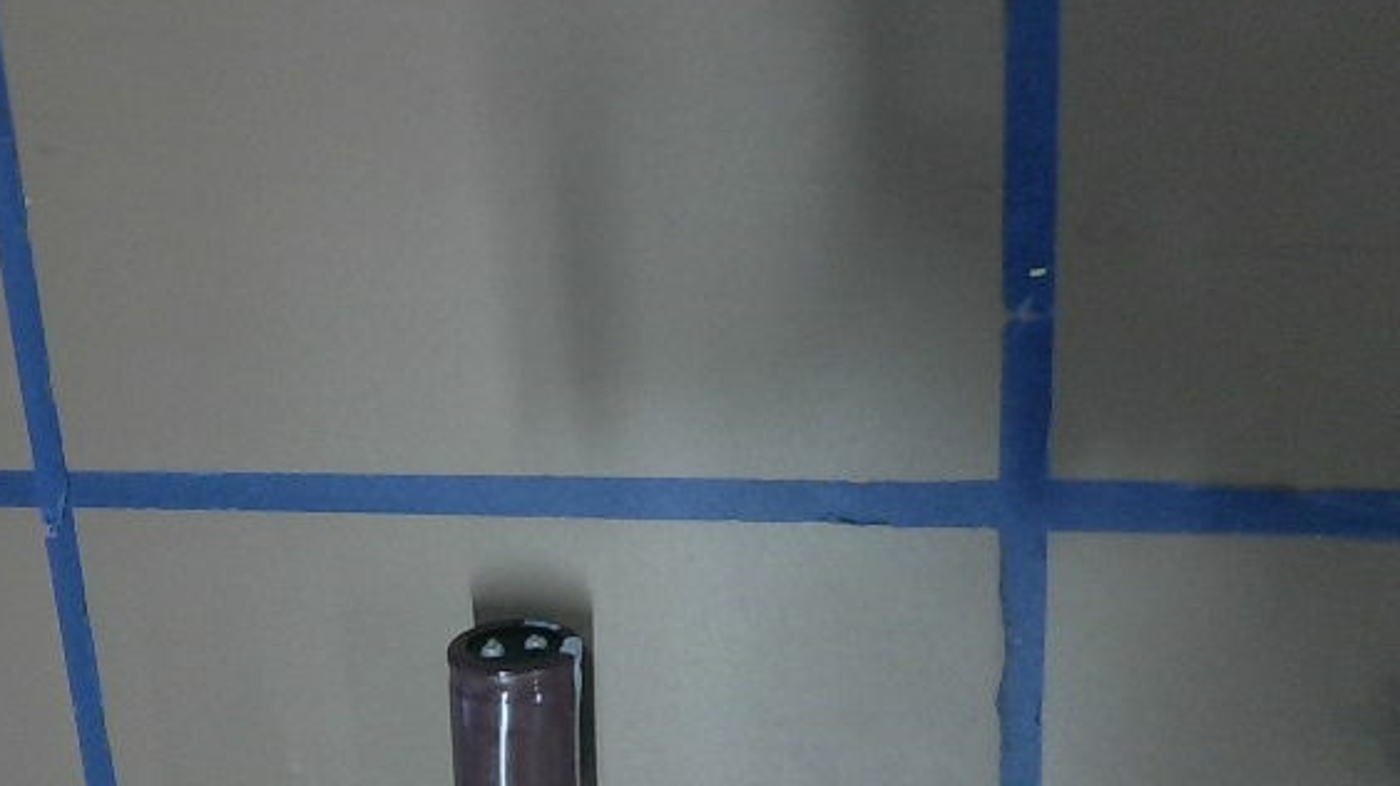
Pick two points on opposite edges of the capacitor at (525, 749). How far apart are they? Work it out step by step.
Actual span: about 2.7 cm
Edge pixels: (453, 749), (578, 749)
Span in the image = 578 - 453 = 125 px
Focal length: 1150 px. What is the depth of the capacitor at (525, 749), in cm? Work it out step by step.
Depth = focal length * actual span / span in the image = 1150 * 2.7 / 125 = 24.8 cm
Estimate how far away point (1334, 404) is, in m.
0.216
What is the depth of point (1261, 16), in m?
0.207
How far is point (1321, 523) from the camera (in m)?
0.221
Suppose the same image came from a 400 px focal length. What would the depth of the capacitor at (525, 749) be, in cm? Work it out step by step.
Depth = focal length * actual span / span in the image = 400 * 2.7 / 125 = 8.6 cm
